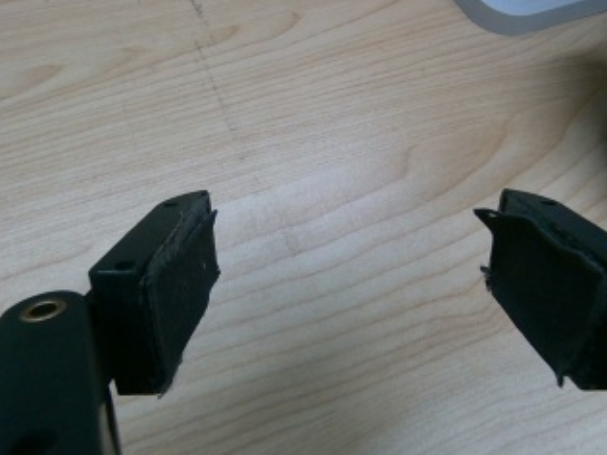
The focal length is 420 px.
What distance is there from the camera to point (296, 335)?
14.6cm

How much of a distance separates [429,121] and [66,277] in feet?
0.529

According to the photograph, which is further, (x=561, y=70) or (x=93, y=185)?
(x=561, y=70)

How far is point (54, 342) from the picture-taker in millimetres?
65

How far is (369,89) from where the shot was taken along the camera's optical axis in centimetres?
19.6

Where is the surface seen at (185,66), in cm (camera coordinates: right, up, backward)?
(-5.5, 7.6, -19.8)

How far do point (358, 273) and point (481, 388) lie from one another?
0.190 feet

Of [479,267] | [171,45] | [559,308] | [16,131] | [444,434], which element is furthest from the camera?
[171,45]

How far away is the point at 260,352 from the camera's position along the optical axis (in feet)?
0.469

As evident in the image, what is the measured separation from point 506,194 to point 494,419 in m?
0.082

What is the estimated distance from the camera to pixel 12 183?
168mm

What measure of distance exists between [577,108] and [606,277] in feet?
0.546

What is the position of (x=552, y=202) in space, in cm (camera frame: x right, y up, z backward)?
(5.8, 0.6, -9.3)

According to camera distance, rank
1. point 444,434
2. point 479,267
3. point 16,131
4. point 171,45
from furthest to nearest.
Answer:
1. point 171,45
2. point 16,131
3. point 479,267
4. point 444,434

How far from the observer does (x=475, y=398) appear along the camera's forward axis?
13.8 cm

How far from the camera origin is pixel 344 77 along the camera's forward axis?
0.653 feet

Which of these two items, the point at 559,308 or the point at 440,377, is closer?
the point at 559,308

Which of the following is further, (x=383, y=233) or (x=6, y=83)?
(x=6, y=83)

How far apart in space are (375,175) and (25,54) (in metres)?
0.170

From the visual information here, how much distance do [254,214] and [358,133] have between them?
0.060 m

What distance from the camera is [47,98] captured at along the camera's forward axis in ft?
0.614

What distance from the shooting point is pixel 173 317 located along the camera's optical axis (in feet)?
0.273

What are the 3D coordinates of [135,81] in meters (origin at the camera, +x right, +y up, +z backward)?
(-0.076, 0.066, -0.193)
